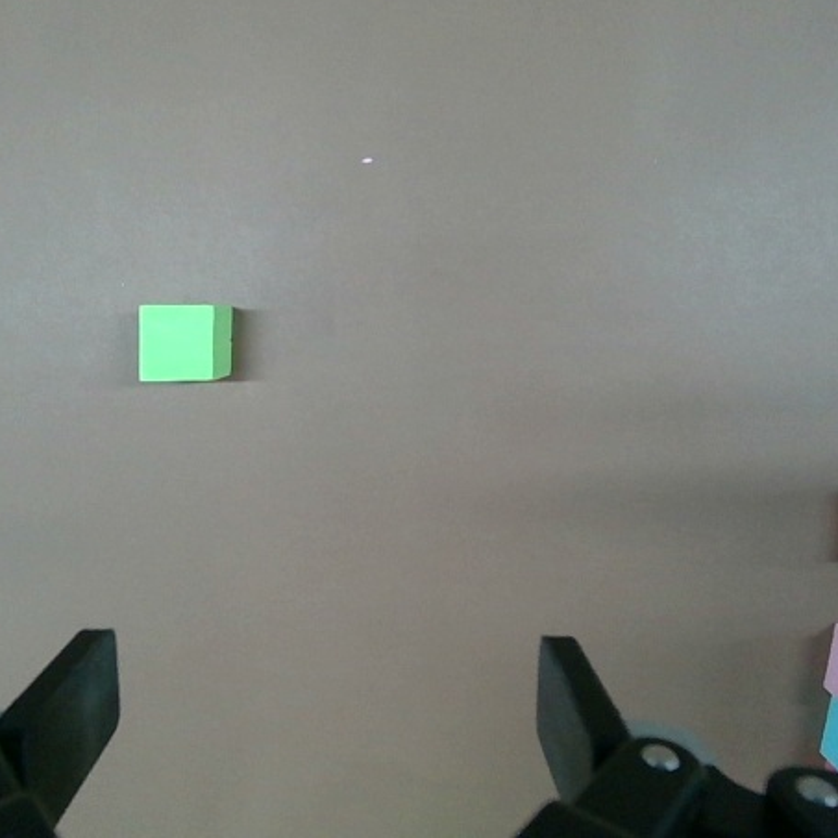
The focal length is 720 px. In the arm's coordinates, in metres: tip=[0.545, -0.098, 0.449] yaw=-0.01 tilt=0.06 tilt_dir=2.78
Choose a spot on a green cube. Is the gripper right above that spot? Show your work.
Green cube: at (185, 339)
Going straight down, the gripper lands at: (394, 438)
Offset right in the image: about -0.159 m
Offset up in the image: about 0.087 m
Image right, in the arm's axes = (cos(yaw), sin(yaw)) = (cos(-0.01), sin(-0.01)) = (1.000, -0.010)
Image up, in the arm's axes = (-sin(yaw), cos(yaw)) = (0.010, 1.000)
Move = offset right * image right + offset up * image up = -0.159 * (1.000, -0.010) + 0.087 * (0.010, 1.000) = (-0.158, 0.089) m
New position = tip + move = (0.545, -0.098) + (-0.158, 0.089) = (0.387, -0.009) m
Distance to move = sqrt((-0.158)^2 + 0.089^2) = 0.181 m
Lined up (within 0.02 m)? 0.181 >= 0.02, so no
